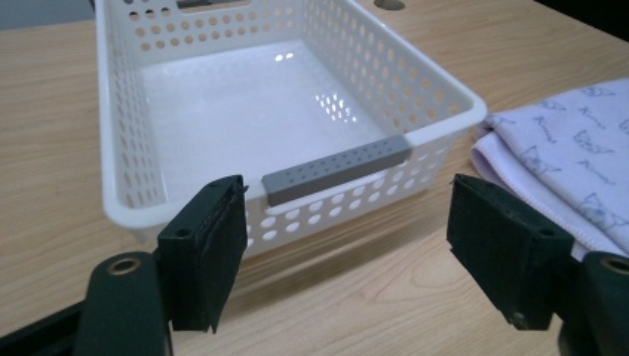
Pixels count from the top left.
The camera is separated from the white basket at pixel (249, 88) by 13.1 inches.
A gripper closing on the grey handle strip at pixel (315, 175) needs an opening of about 0.5 inches.
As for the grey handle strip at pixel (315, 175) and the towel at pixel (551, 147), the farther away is the towel.
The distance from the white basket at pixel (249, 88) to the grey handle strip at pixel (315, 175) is 8.4 inches.
